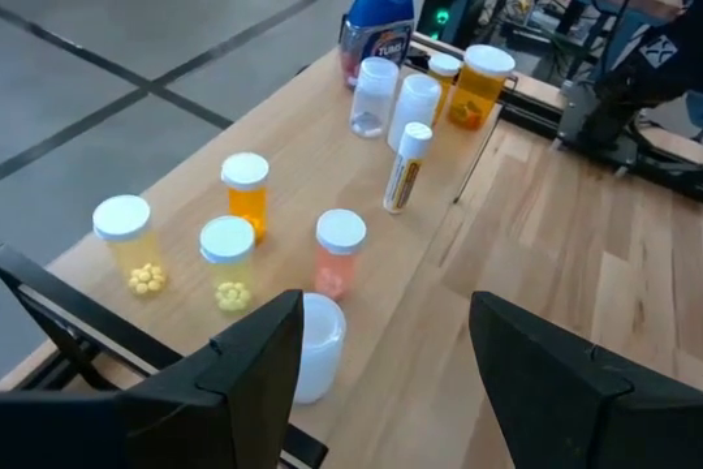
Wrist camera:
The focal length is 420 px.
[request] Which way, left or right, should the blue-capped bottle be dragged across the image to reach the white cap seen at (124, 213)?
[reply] left
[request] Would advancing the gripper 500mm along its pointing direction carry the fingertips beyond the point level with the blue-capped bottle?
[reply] Yes
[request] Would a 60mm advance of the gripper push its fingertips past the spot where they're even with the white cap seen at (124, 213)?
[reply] No
